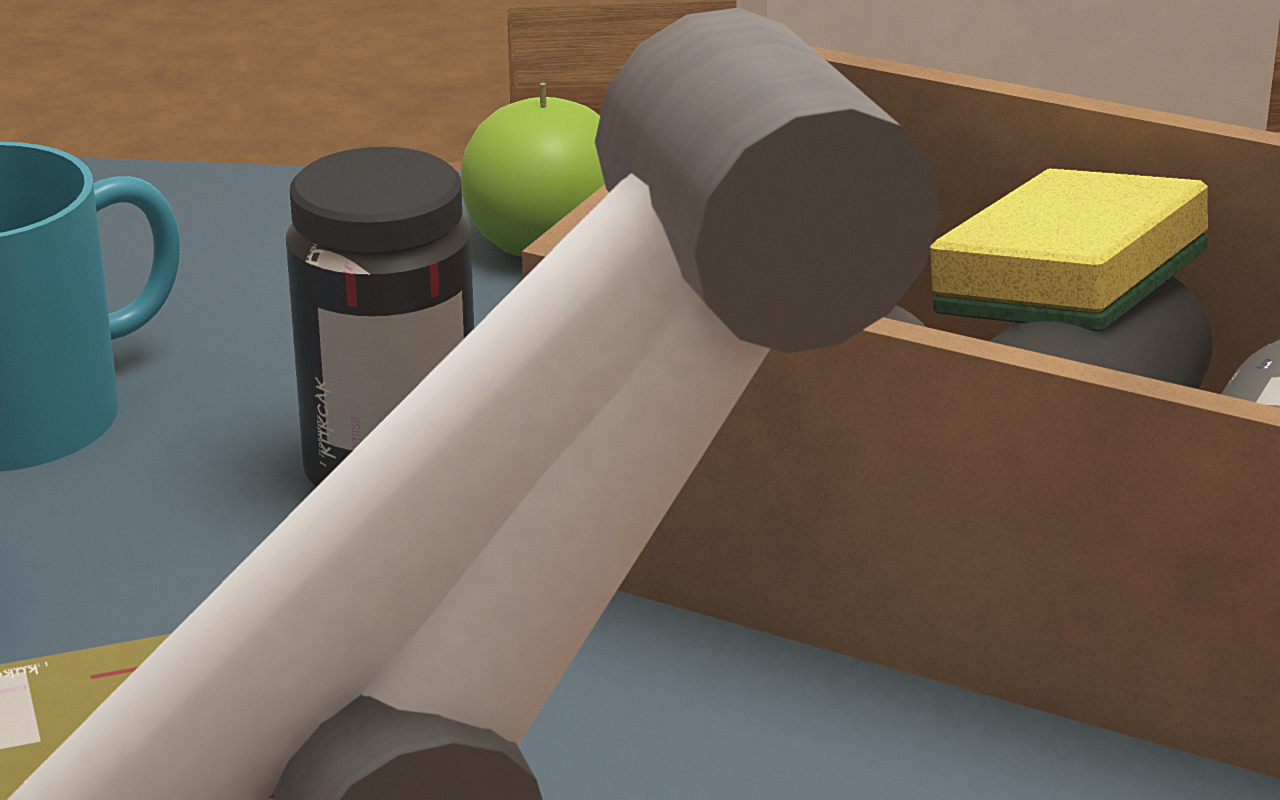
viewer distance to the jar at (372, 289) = 893 millimeters
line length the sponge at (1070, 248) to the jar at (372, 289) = 231 millimeters
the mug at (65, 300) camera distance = 951 millimeters
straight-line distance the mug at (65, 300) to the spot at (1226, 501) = 420 millimeters
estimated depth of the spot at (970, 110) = 972 millimeters
